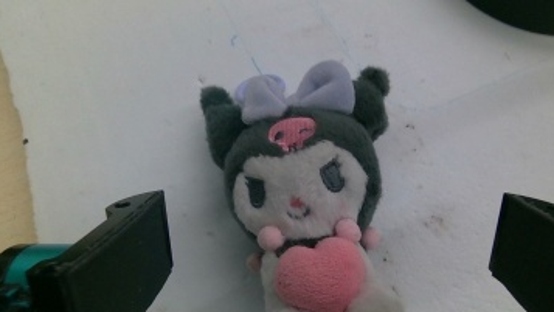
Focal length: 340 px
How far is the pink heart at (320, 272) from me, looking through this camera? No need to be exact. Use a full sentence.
The distance from the camera to the pink heart at (320, 272) comes out to 10 centimetres.
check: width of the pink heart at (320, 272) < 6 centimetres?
Yes.
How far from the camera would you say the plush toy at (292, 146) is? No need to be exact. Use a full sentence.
The camera depth at the plush toy at (292, 146) is 12 centimetres.
